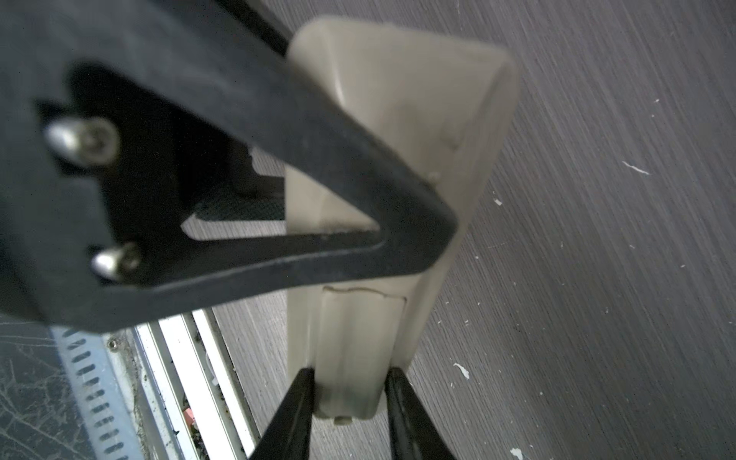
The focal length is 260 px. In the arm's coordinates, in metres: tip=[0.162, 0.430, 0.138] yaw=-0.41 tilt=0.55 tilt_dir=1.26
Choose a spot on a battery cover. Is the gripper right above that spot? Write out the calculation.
Battery cover: pixel (358, 338)
Going straight down, the gripper lands at: (348, 380)
Error right in the picture ≈ 0.004 m
Error up in the picture ≈ 0.019 m
Picture right, in the arm's axes = (cos(yaw), sin(yaw)) = (cos(-0.41), sin(-0.41)) = (0.917, -0.399)
Picture up, in the arm's axes = (-sin(yaw), cos(yaw)) = (0.399, 0.917)
Move = error right * picture right + error up * picture up = 0.004 * (0.917, -0.399) + 0.019 * (0.399, 0.917) = (0.011, 0.016) m
New position = tip + move = (0.162, 0.430) + (0.011, 0.016) = (0.173, 0.446) m
Distance to move = sqrt(0.011^2 + 0.016^2) = 0.019 m
Lined up (within 0.02 m)? 0.019 < 0.02, so yes
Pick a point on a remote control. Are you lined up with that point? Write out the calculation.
Remote control: pixel (398, 119)
Going straight down, the gripper lands at: (348, 380)
Error right in the picture ≈ 0.012 m
Error up in the picture ≈ 0.067 m
Picture right, in the arm's axes = (cos(yaw), sin(yaw)) = (cos(-0.41), sin(-0.41)) = (0.917, -0.399)
Picture up, in the arm's axes = (-sin(yaw), cos(yaw)) = (0.399, 0.917)
Move = error right * picture right + error up * picture up = 0.012 * (0.917, -0.399) + 0.067 * (0.399, 0.917) = (0.038, 0.057) m
New position = tip + move = (0.162, 0.430) + (0.038, 0.057) = (0.200, 0.487) m
Distance to move = sqrt(0.038^2 + 0.057^2) = 0.069 m
Lined up (within 0.02 m)? 0.069 >= 0.02, so no
